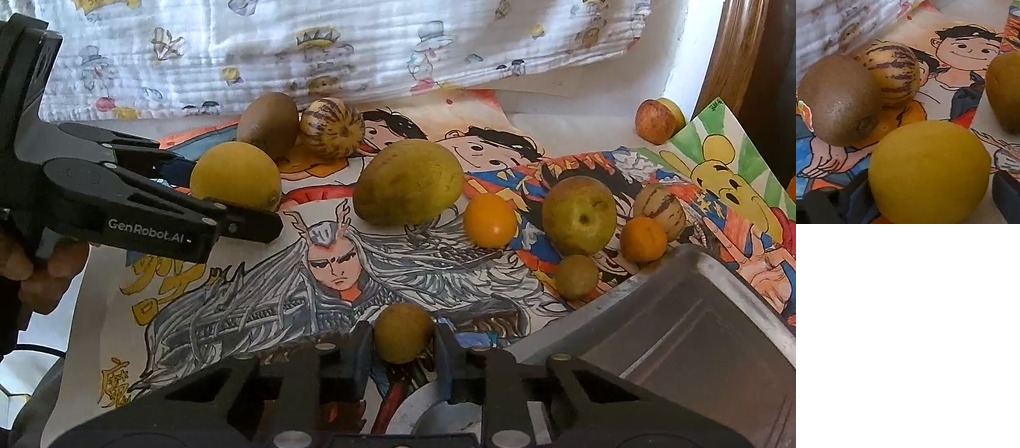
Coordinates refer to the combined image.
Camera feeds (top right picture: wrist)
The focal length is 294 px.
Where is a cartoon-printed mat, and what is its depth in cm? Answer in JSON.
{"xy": [960, 44], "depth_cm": 34.1}
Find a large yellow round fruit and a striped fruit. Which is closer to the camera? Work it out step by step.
Large yellow round fruit: pixel (928, 174), depth ≈ 12.1 cm
Striped fruit: pixel (895, 75), depth ≈ 20.0 cm
Depths: 12.1 < 20.0
Closer: large yellow round fruit
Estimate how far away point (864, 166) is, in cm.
17.8
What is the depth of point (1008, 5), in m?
0.503
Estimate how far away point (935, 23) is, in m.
0.371
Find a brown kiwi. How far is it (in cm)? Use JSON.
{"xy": [839, 101], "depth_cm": 16.7}
